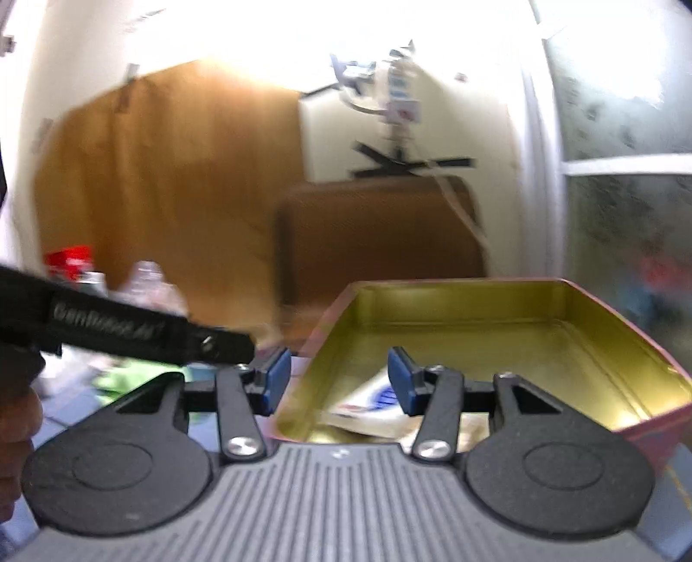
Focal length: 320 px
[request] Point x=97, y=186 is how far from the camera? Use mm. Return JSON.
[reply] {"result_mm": 566}
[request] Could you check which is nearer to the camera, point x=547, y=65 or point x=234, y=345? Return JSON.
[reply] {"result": "point x=234, y=345"}
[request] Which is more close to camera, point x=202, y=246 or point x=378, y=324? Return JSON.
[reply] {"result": "point x=378, y=324"}
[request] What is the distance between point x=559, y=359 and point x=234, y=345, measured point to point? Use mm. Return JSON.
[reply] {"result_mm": 351}
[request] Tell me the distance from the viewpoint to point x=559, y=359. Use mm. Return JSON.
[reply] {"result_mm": 299}
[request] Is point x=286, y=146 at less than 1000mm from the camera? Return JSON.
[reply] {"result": true}
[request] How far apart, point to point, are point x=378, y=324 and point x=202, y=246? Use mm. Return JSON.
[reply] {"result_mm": 375}
